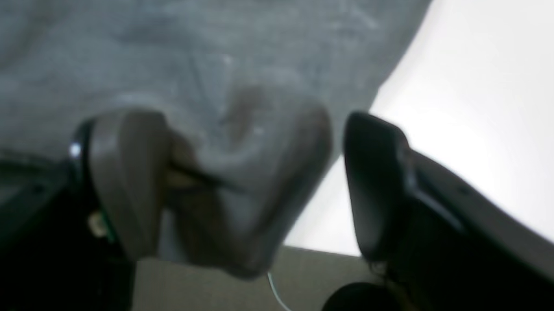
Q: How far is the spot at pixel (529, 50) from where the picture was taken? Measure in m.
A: The spot at pixel (529, 50) sits about 0.148 m away.
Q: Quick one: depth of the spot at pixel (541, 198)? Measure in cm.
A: Approximately 15.6 cm.
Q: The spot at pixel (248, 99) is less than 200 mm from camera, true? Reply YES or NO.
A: YES
